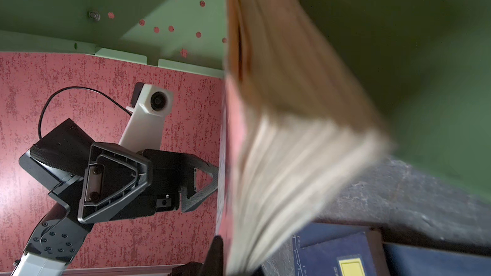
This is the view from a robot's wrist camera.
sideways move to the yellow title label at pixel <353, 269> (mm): right 102
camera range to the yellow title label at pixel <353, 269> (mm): 172
